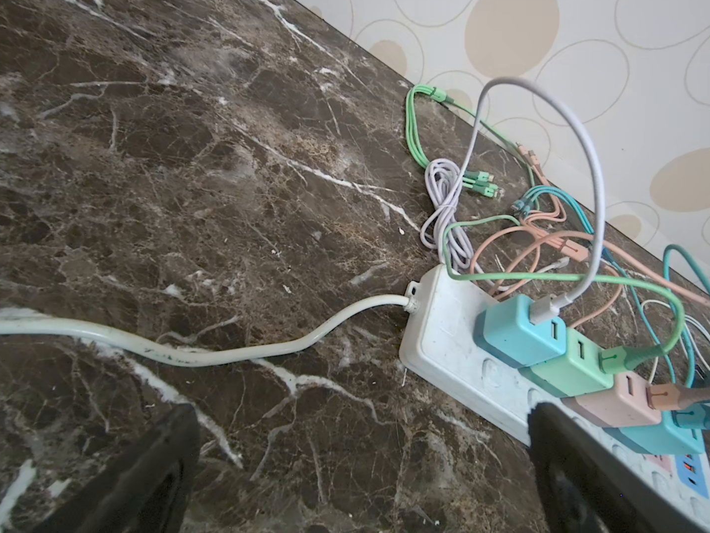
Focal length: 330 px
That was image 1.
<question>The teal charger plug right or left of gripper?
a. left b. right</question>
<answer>b. right</answer>
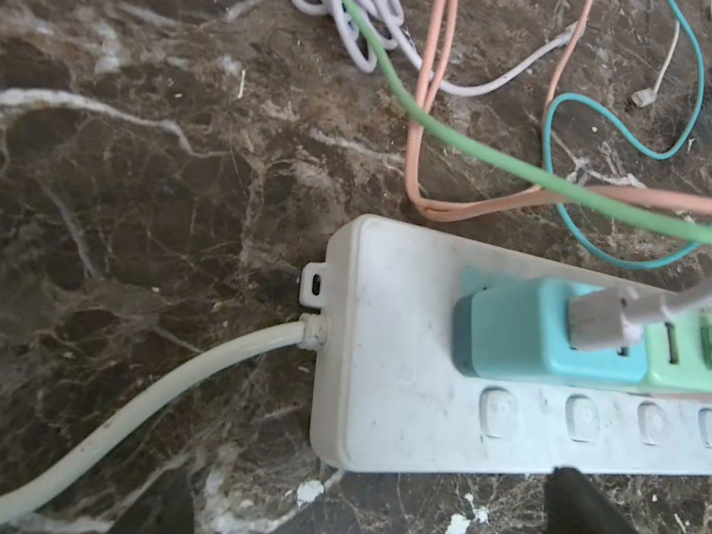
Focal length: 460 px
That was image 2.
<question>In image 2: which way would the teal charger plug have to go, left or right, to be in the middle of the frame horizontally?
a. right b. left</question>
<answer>b. left</answer>
